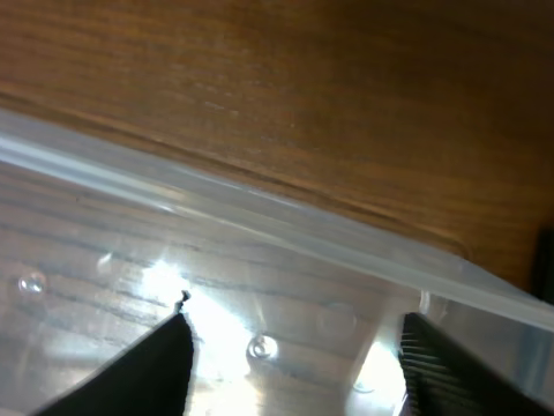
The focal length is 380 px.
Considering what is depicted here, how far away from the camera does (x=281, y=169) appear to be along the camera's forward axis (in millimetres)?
182

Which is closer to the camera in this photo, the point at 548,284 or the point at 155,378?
the point at 155,378

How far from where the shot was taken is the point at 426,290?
19.5 cm

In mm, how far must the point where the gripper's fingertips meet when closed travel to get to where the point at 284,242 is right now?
97

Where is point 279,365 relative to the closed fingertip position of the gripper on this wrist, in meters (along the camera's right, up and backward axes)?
(-0.002, -0.052, -0.110)

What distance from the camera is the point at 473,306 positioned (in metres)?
0.20

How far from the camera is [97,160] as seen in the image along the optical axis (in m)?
0.18

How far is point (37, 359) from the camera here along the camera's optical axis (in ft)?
0.67

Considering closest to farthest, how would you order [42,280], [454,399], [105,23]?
[454,399] < [105,23] < [42,280]

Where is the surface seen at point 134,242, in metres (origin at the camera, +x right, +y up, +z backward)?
(-0.071, -0.017, -0.191)

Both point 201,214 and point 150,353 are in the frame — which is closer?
point 150,353

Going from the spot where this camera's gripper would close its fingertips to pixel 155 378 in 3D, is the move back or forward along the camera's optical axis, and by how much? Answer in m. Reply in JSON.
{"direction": "back", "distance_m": 0.023}

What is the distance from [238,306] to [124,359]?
130 mm

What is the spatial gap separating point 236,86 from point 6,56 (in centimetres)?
10.4

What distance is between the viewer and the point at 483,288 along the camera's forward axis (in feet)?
0.64

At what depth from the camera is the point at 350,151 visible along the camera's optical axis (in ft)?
0.59

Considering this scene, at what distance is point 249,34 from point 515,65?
126 mm

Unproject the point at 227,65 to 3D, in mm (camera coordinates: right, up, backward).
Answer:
(-22, 66, -173)

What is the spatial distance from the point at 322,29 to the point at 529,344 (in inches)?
7.90

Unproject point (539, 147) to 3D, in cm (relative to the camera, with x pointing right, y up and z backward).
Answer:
(13.0, 3.0, -17.8)

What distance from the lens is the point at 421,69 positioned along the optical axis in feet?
0.56

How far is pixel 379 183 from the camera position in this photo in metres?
0.18

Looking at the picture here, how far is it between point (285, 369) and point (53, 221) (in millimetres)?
142

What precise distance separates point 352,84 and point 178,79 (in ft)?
0.27

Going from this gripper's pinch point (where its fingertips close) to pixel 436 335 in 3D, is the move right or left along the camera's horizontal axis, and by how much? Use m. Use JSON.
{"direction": "right", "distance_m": 0.029}

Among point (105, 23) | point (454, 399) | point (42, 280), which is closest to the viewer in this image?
point (454, 399)

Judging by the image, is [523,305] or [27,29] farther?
[523,305]
